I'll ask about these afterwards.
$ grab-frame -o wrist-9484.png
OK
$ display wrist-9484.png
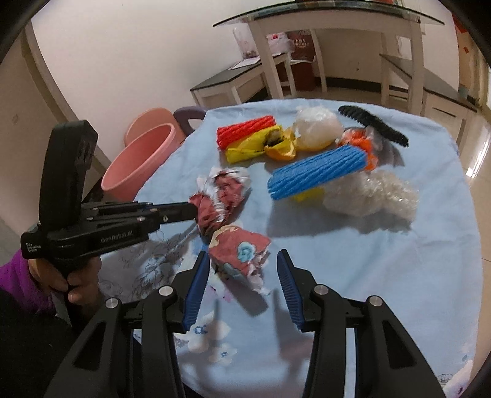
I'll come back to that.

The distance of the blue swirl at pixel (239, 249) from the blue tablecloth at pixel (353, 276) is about ten centimetres.
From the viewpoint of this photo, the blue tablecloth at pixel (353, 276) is thirteen centimetres away.
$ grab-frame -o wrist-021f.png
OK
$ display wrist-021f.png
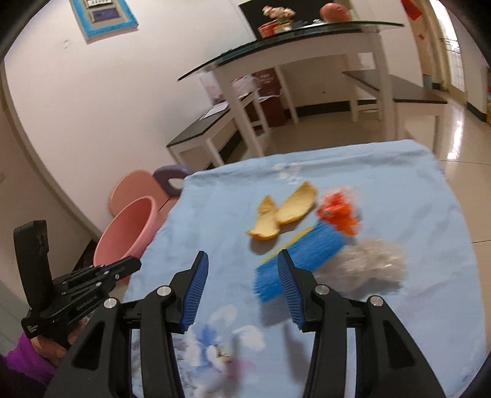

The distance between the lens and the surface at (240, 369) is fourteen centimetres.
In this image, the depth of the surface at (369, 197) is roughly twenty-two centimetres.
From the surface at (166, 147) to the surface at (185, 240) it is ninety-five centimetres.
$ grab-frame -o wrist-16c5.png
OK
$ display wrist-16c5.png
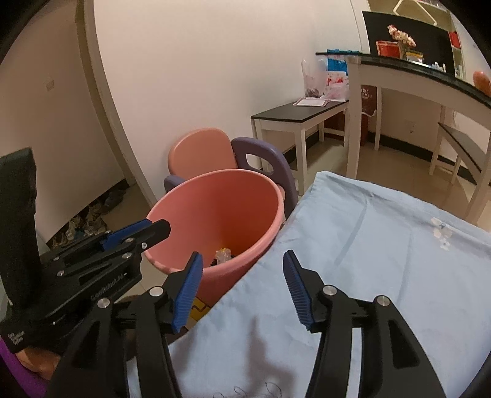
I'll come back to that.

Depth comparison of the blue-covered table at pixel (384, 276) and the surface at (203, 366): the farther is the blue-covered table at pixel (384, 276).
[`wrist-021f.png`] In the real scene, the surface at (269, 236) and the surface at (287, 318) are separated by ten centimetres, point to point.
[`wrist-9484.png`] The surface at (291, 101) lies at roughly thirty-one centimetres from the camera.
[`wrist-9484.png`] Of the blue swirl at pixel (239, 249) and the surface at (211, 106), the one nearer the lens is the blue swirl at pixel (239, 249).
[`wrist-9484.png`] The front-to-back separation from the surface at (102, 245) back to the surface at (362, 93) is one hundred eleven centimetres.
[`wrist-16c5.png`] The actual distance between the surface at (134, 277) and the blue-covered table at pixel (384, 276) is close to twenty-five centimetres.
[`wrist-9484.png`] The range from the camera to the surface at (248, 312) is fourteen centimetres.
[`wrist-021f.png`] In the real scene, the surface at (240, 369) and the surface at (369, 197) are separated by twenty-six centimetres, point to point.
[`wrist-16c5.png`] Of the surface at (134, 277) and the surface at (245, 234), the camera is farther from the surface at (245, 234).
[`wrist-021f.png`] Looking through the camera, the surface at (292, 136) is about one hundred forty-five centimetres away.
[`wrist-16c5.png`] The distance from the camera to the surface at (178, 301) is seven centimetres.
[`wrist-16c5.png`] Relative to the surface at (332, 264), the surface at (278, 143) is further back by ninety-eight centimetres.
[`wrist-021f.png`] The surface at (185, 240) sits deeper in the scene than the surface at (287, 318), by fourteen centimetres.
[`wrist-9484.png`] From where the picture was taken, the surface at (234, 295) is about sixteen centimetres away.
